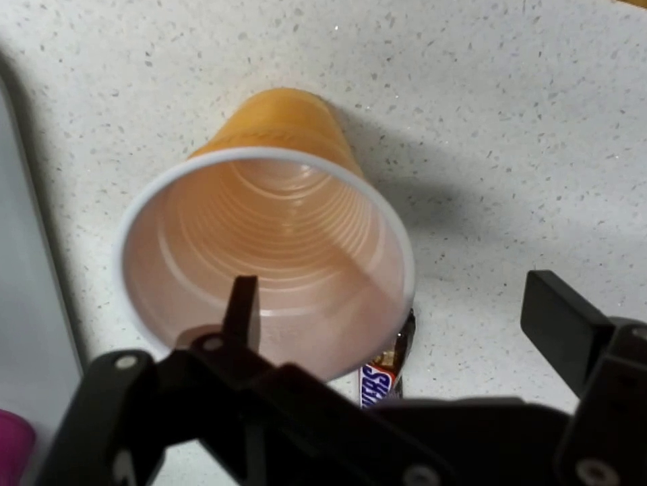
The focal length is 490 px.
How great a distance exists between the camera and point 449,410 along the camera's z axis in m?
0.093

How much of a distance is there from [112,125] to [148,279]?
116 millimetres

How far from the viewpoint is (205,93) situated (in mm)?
234

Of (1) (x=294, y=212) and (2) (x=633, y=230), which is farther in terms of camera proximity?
(2) (x=633, y=230)

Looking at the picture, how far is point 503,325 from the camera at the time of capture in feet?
1.057

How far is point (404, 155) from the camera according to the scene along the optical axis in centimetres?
25.5

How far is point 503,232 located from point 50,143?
0.813ft

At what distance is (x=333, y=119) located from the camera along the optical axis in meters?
0.232

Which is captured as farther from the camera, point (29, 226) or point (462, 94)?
point (29, 226)

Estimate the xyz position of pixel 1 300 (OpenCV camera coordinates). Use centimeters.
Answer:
(-20.0, 3.5, 29.6)

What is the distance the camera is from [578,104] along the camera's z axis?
24.4cm

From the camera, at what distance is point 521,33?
22.4 cm

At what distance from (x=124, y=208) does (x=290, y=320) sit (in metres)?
0.132

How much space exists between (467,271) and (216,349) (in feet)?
0.715

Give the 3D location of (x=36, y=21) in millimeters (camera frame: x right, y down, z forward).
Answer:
(-129, -99, 213)

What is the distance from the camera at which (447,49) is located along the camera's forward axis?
0.227 m

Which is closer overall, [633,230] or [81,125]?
[81,125]
